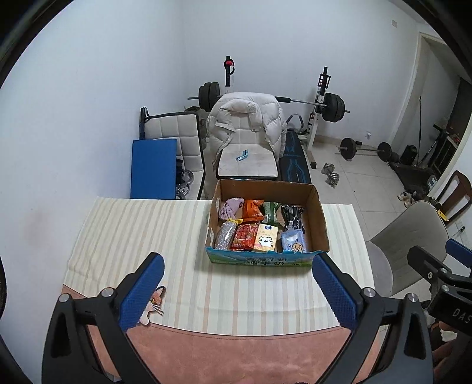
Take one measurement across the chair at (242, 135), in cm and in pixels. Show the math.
Physical span: about 58.4 cm
Edges: (209, 135), (285, 136)
Span in pixels = sqrt((285 - 209)^2 + (136 - 135)^2) = 76 px
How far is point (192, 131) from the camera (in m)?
1.008
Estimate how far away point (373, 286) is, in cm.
43.5
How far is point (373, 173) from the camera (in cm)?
185.8
